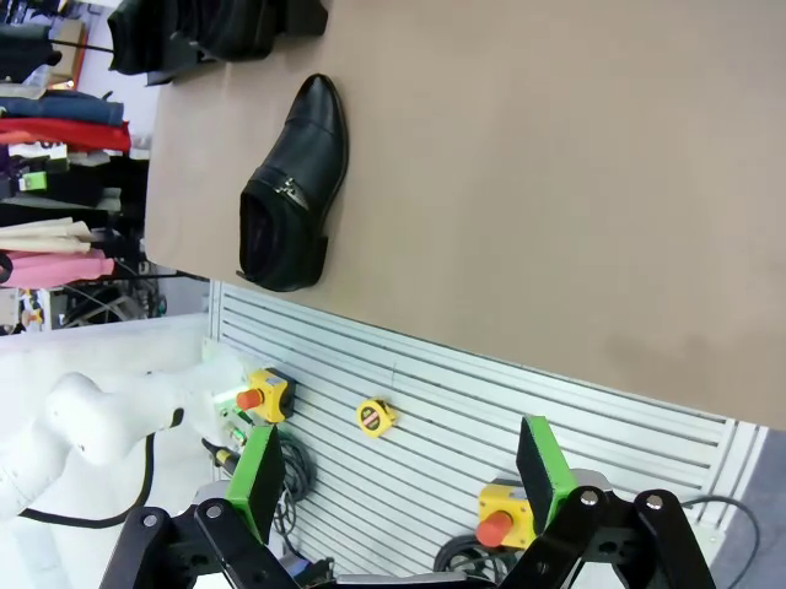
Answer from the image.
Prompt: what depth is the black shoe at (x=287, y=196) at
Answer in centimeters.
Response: roughly 48.4 centimeters

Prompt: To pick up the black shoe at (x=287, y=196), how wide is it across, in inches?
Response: roughly 4.0 inches

